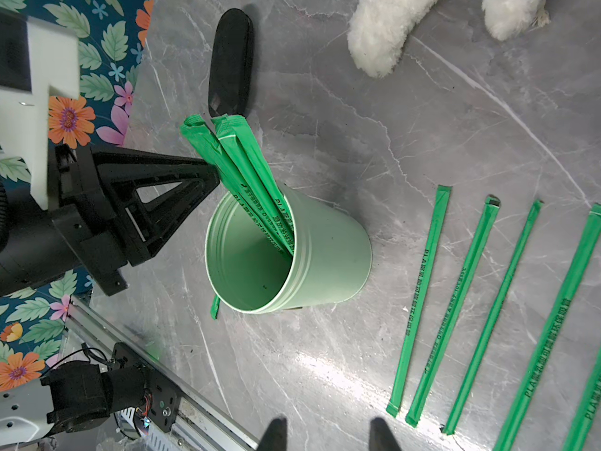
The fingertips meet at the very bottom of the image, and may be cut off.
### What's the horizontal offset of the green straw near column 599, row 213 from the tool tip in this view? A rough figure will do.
right 9 in

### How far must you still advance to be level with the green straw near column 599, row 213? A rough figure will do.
about 8 in

